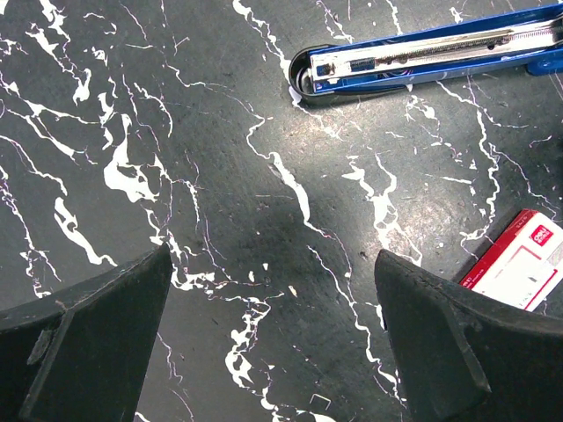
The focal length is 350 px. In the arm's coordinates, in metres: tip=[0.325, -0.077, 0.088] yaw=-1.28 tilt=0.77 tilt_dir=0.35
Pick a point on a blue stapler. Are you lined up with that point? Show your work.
Blue stapler: pixel (526, 37)
Where the gripper would land if lowered vertically: (279, 230)
Offset right in the image ≈ 0.130 m
Offset up in the image ≈ 0.108 m
Image right, in the arm's axes = (cos(yaw), sin(yaw)) = (cos(-1.28), sin(-1.28)) = (0.287, -0.958)
Image up, in the arm's axes = (-sin(yaw), cos(yaw)) = (0.958, 0.287)
Move = offset right * image right + offset up * image up = 0.130 * (0.287, -0.958) + 0.108 * (0.958, 0.287) = (0.141, -0.094) m
New position = tip + move = (0.325, -0.077) + (0.141, -0.094) = (0.466, -0.171) m
Length of the move = sqrt(0.141^2 + (-0.094)^2) = 0.169 m
Lined up (within 0.02 m)? 0.169 >= 0.02, so no
